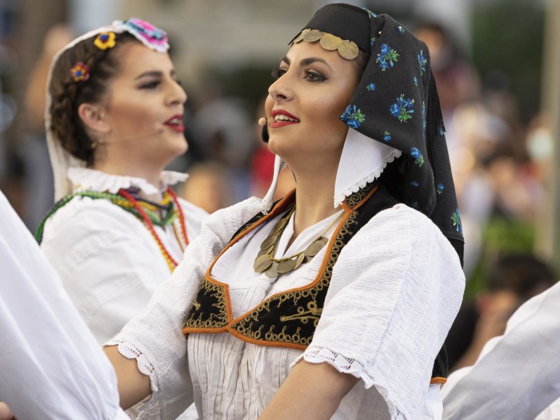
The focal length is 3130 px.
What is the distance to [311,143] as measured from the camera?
6011mm

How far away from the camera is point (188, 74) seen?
30.4 metres

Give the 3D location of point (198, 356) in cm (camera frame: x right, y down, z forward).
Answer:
(-16, 28, 611)

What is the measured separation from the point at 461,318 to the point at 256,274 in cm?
591

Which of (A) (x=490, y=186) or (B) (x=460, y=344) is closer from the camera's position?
(B) (x=460, y=344)

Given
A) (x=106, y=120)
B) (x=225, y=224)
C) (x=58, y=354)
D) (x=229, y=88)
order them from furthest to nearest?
(x=229, y=88)
(x=106, y=120)
(x=225, y=224)
(x=58, y=354)

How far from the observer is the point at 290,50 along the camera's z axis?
20.1ft

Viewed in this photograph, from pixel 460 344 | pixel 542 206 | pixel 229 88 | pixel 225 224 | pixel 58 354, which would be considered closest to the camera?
pixel 58 354

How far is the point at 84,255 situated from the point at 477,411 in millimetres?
1251

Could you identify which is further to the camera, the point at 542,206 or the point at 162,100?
the point at 542,206

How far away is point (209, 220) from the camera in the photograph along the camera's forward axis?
647 cm

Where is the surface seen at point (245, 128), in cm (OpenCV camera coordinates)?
(-33, -76, 2956)

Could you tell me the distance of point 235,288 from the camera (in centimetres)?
610

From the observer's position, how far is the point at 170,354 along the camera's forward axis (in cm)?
622

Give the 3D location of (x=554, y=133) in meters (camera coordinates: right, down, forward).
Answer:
(1.56, -0.43, 17.80)

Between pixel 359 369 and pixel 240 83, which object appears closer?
pixel 359 369

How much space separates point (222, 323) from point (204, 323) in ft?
0.27

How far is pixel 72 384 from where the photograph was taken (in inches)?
206

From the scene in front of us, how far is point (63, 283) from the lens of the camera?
290 inches

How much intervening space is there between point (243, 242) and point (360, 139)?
20.6 inches

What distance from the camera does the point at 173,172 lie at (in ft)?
26.9

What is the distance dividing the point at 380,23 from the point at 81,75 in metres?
2.03

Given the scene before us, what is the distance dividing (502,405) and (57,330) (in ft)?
5.05
